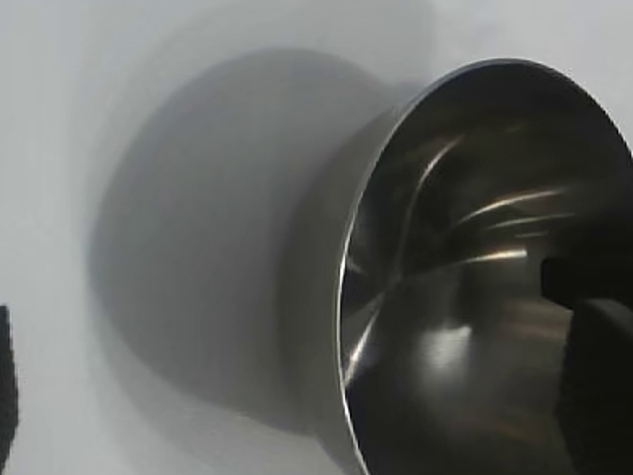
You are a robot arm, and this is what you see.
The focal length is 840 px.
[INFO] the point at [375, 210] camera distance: 402 mm.
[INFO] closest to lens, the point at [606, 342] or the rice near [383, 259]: Not in frame.
